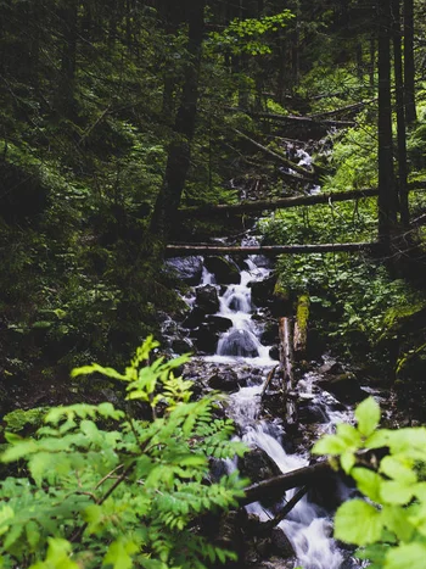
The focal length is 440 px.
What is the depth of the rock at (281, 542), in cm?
538.3
